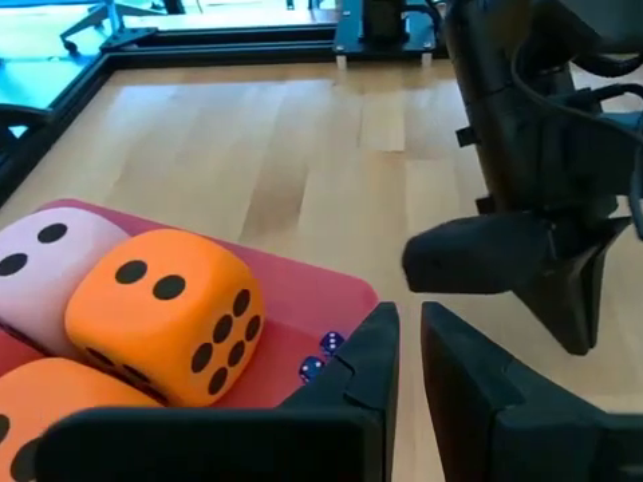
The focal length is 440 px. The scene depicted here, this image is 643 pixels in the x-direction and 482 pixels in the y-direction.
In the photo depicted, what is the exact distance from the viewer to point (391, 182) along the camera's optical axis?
393mm

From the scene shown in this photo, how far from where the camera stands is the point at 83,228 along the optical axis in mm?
273

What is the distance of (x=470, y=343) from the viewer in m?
0.078

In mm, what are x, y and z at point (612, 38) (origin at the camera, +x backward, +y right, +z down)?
(-160, 115, -80)

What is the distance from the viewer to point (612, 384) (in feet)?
0.815

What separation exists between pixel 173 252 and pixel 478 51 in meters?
0.191

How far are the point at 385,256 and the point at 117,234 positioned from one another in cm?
18.5

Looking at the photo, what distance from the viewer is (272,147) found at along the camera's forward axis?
447mm

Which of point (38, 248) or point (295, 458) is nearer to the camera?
point (295, 458)

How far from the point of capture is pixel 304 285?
318 mm

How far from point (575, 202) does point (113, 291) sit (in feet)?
0.787

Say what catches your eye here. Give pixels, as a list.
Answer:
- tiny blue die (312, 368)

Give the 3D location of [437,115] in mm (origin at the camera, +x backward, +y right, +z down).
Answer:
(-454, 124, -134)

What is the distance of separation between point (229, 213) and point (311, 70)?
0.253 meters

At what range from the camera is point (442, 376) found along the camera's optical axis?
80mm

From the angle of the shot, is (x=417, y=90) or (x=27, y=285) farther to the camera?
(x=417, y=90)

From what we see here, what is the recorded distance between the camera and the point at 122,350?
0.706ft
